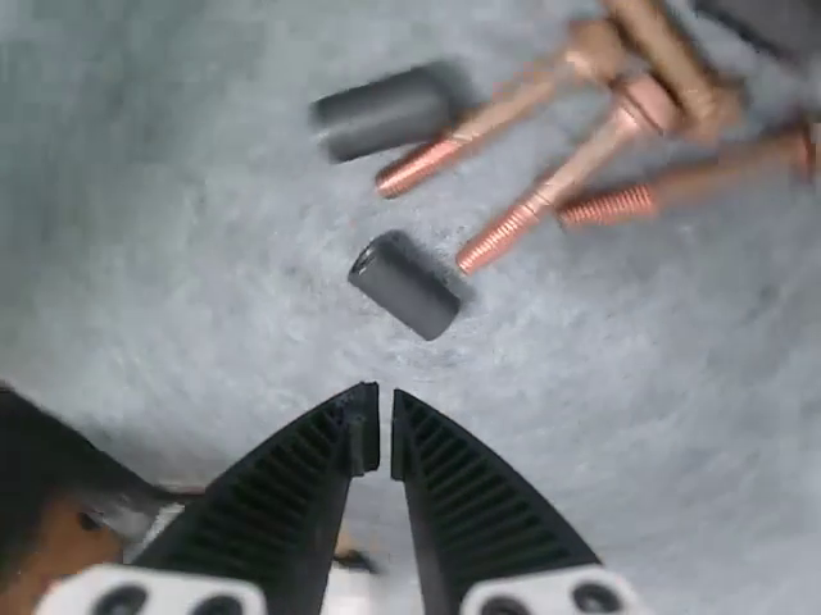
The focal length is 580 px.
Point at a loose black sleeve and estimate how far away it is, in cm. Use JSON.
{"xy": [408, 285], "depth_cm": 17.9}
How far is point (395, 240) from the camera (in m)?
0.188
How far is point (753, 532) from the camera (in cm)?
25.2
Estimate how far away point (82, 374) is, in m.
0.222
